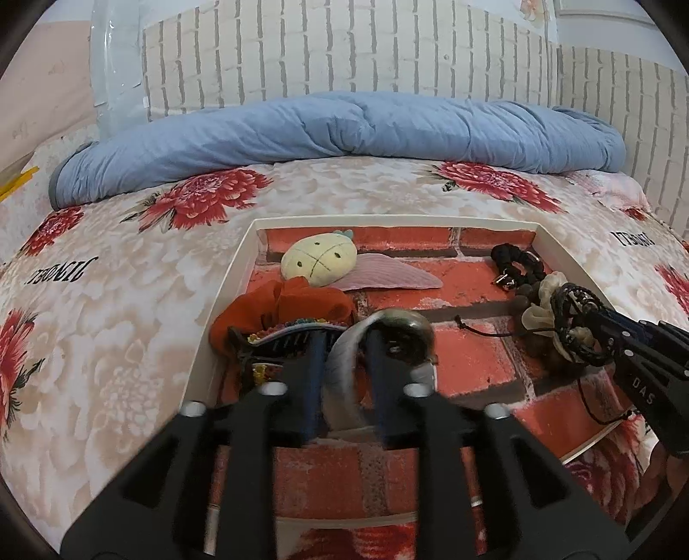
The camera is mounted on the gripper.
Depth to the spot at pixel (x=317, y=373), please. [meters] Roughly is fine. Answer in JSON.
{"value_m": 0.09}

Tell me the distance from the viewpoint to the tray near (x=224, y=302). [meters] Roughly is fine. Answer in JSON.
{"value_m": 0.17}

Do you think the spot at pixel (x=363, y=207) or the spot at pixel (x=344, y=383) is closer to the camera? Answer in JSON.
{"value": "spot at pixel (x=344, y=383)"}

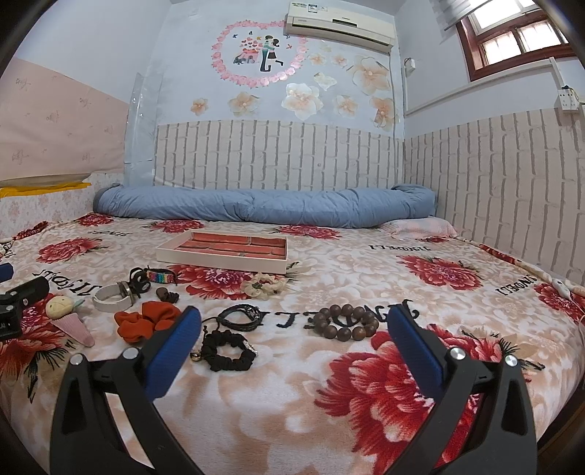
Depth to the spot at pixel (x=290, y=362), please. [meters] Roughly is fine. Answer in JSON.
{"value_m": 0.23}

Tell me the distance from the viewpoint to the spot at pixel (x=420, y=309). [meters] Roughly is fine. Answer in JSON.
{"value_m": 0.34}

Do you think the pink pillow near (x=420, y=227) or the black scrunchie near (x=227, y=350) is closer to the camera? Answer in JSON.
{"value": "black scrunchie"}

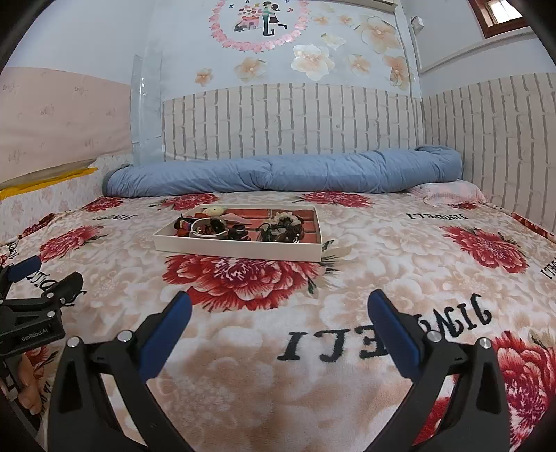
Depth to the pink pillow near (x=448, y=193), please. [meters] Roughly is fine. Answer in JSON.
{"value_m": 0.72}

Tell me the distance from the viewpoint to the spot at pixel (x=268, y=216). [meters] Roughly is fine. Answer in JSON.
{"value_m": 0.58}

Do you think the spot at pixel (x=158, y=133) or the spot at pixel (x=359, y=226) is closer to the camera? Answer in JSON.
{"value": "spot at pixel (x=359, y=226)"}

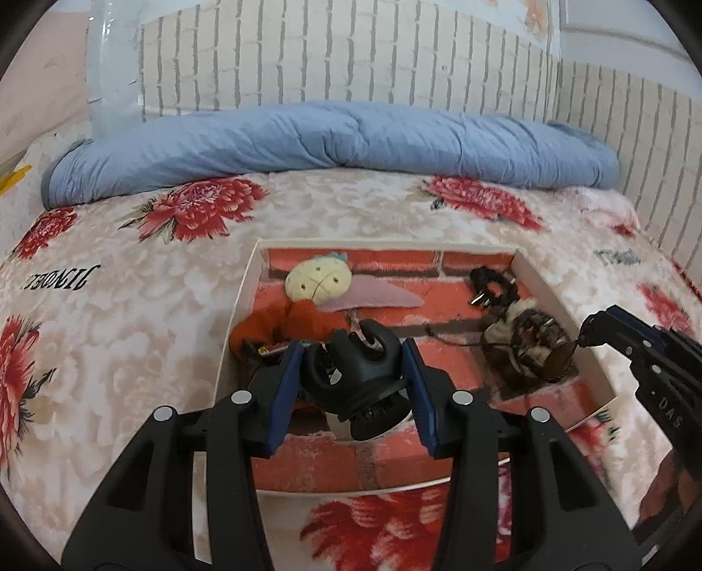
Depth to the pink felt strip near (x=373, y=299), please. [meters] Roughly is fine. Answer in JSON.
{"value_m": 0.24}

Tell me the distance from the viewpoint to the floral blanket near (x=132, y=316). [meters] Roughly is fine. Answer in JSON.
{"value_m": 0.22}

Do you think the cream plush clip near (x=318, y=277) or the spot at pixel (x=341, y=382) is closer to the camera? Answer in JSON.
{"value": "spot at pixel (x=341, y=382)"}

